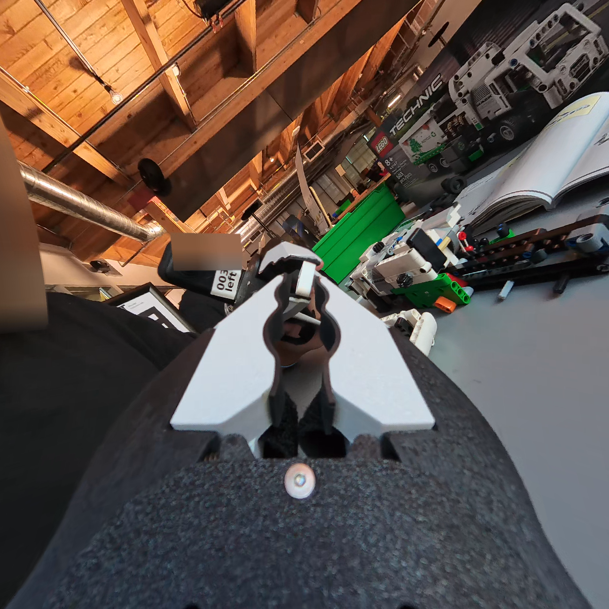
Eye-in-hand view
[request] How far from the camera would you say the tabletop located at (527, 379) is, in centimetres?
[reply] 13.2 centimetres
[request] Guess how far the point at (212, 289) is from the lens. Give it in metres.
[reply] 0.276 metres
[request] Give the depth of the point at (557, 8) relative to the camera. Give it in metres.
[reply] 0.301 metres
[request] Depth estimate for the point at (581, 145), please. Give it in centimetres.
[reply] 24.1 centimetres
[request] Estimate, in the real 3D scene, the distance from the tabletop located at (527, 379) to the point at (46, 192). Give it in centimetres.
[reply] 321.8 centimetres
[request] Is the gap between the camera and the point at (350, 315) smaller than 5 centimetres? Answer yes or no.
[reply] no
